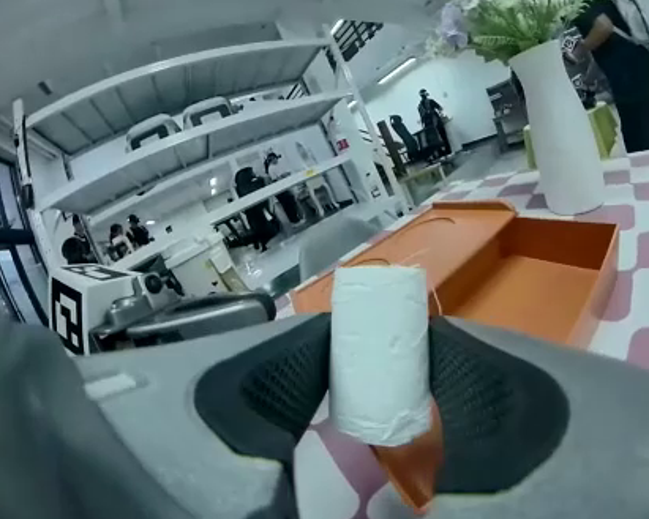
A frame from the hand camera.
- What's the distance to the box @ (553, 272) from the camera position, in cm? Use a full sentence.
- The box @ (553, 272) appears at a camera distance of 17.9cm.
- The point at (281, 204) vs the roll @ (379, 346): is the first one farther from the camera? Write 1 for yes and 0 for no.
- 1
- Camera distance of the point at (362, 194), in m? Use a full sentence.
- From the lens, the point at (362, 194) is about 1.959m away.
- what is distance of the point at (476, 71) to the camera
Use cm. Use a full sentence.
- The point at (476, 71) appears at a camera distance of 283.3cm.
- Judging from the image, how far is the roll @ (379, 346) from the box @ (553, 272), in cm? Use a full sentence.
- The box @ (553, 272) lies at a distance from the roll @ (379, 346) of about 22.6cm.
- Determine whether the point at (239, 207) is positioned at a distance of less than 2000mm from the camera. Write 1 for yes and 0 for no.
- 1
